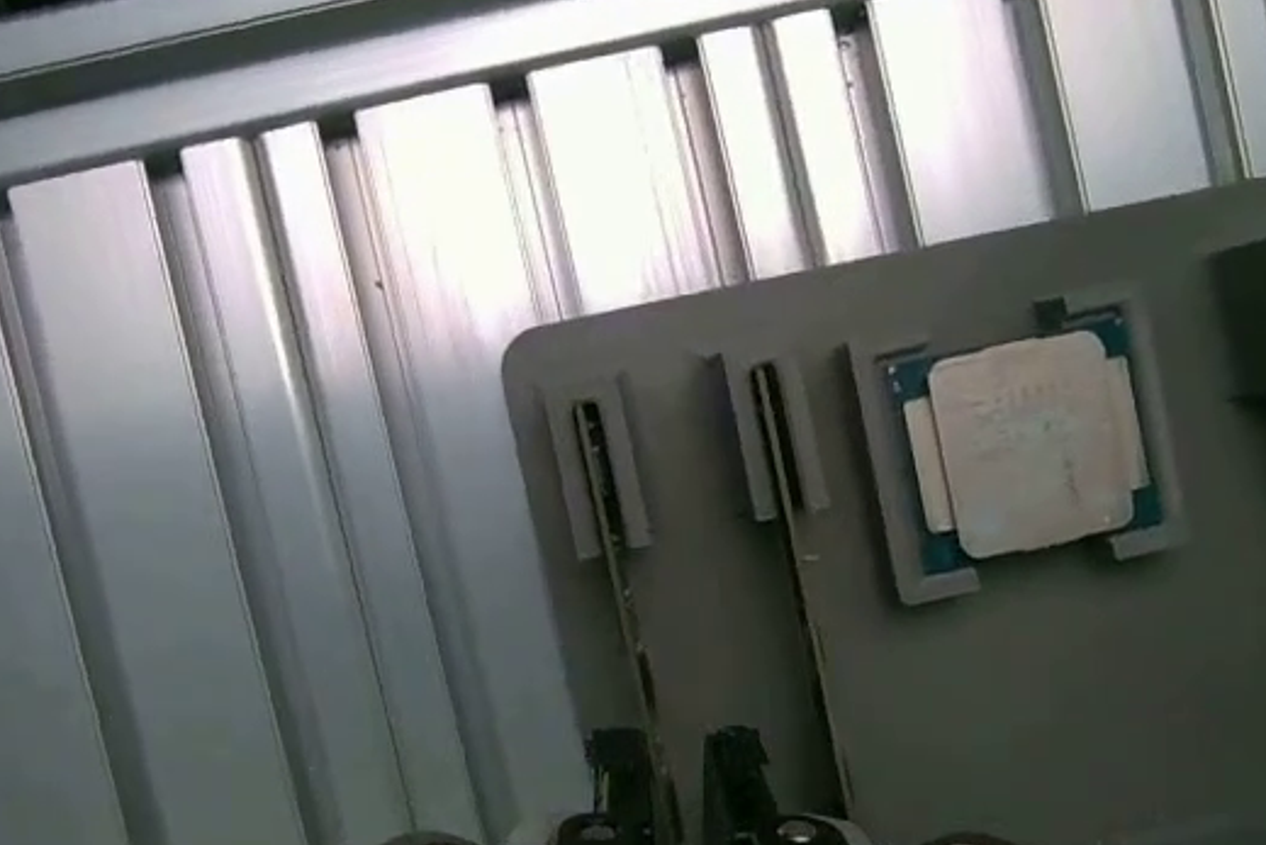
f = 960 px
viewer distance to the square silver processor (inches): 7.8
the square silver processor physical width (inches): 1.9
